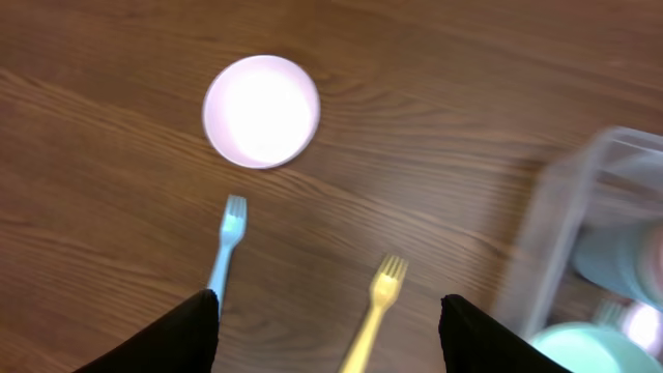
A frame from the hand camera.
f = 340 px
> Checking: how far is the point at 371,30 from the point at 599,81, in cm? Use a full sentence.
The point at 371,30 and the point at 599,81 sit about 26.0 cm from each other.
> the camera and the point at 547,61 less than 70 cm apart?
Yes.
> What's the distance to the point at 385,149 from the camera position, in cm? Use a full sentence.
The point at 385,149 sits 37.7 cm from the camera.
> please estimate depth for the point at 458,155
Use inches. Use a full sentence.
The z-distance from the camera to the point at 458,155 is 14.6 in.
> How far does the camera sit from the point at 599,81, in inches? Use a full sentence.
Measured from the camera, the point at 599,81 is 14.5 in away.
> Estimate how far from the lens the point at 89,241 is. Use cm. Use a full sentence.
Looking through the camera, the point at 89,241 is about 38.8 cm away.
